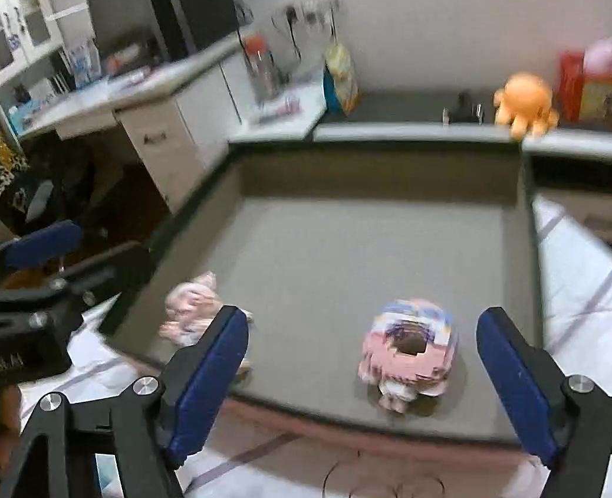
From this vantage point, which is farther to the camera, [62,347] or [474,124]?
[474,124]

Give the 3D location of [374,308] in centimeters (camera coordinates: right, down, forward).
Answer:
(4.6, 4.1, 24.3)

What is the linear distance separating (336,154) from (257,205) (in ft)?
0.318

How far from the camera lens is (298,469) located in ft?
0.603

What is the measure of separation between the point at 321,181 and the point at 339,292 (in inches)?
4.75

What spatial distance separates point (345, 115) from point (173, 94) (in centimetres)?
55.2

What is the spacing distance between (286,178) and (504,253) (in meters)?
0.211

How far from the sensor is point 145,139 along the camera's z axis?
3.592 feet

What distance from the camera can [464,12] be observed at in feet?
2.911

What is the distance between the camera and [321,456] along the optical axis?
0.186m

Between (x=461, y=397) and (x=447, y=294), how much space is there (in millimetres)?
75

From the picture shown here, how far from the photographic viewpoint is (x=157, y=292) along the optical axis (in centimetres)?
27.8

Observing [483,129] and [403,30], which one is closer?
[483,129]

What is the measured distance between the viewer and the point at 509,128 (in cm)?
83.5

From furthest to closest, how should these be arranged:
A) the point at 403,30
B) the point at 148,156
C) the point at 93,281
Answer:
1. the point at 148,156
2. the point at 403,30
3. the point at 93,281

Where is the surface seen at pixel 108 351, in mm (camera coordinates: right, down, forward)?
(-178, 93, 283)

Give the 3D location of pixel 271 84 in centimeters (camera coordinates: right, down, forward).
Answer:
(-14.3, -60.4, 125.4)

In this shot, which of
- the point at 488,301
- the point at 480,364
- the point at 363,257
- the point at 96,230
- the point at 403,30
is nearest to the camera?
the point at 480,364

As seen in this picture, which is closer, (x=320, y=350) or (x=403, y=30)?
(x=320, y=350)

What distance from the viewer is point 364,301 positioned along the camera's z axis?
0.250 metres

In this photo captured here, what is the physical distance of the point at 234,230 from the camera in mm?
345

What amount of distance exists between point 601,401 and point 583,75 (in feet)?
3.513

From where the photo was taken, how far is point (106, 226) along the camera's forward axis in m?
1.855
